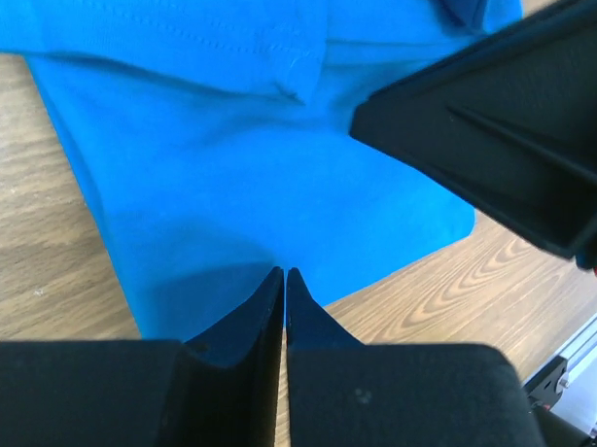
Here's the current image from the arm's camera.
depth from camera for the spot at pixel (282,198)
6.0 inches
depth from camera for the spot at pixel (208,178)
5.3 inches
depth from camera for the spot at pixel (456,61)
4.3 inches
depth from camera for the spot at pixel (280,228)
6.2 inches
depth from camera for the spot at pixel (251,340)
3.1 inches
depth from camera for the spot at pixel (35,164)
4.9 inches
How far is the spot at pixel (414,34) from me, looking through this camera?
6.4 inches
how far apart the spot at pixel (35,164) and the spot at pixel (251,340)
3.9 inches
